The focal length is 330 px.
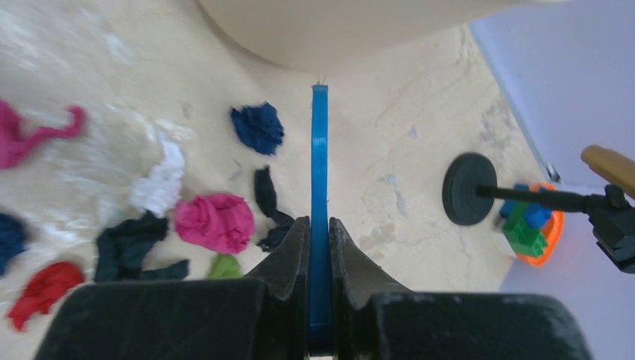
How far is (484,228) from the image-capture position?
0.52m

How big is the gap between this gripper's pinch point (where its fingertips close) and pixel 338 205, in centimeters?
22.6

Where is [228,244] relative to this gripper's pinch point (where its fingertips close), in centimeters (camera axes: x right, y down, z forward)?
(-8.4, 2.8, 14.3)

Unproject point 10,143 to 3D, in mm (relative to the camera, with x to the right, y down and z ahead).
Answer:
(-209, -27, 214)

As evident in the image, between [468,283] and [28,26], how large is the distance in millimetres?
585

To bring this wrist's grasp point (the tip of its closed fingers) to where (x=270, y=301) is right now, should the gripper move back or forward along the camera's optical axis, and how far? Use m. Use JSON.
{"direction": "back", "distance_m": 0.111}

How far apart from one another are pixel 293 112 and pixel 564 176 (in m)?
0.56

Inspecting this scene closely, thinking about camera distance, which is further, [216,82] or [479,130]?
[479,130]

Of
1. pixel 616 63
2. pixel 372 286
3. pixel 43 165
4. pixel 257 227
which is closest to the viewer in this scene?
pixel 372 286

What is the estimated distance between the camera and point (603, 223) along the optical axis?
0.31 meters

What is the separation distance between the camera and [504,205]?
0.53m

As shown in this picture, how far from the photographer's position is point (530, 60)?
18.36 inches

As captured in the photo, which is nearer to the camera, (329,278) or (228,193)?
(329,278)

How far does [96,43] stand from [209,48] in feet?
0.28

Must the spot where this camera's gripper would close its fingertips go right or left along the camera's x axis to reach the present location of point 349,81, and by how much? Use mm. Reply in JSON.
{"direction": "right", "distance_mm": 31}

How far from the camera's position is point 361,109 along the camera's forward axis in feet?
1.24

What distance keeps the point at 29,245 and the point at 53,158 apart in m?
0.07

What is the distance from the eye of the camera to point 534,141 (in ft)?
1.88

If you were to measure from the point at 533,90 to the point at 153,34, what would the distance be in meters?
0.53

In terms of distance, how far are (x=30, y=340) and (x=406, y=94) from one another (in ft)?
1.42

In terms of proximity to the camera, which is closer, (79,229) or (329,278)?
(329,278)

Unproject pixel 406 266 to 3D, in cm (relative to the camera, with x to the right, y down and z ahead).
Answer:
(11.3, 11.1, 43.9)

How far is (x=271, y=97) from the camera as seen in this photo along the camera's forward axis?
0.32 meters

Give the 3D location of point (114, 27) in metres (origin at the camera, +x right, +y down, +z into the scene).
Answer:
(-0.163, -0.123, 0.252)

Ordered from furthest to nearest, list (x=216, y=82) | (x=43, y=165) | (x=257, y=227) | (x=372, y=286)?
(x=257, y=227), (x=216, y=82), (x=43, y=165), (x=372, y=286)

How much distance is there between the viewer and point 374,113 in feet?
1.27

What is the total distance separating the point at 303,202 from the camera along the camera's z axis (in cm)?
34.9
